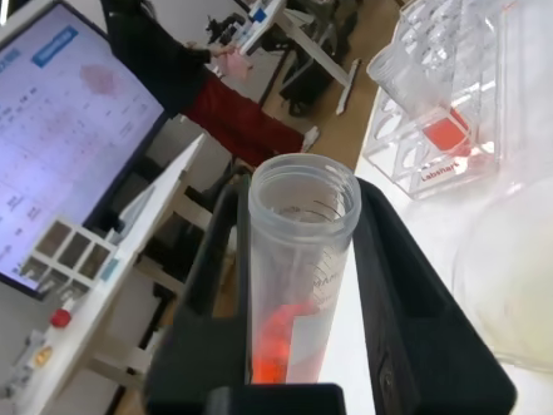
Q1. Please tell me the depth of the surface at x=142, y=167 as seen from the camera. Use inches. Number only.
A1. 123.7

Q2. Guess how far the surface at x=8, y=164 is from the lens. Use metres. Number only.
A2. 2.509

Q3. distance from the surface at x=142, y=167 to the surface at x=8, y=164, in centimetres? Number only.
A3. 91.0

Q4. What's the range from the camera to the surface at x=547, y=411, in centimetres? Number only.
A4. 20.4

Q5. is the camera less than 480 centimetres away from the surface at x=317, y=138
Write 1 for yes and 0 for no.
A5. 1

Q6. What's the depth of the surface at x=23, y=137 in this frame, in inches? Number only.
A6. 102.7

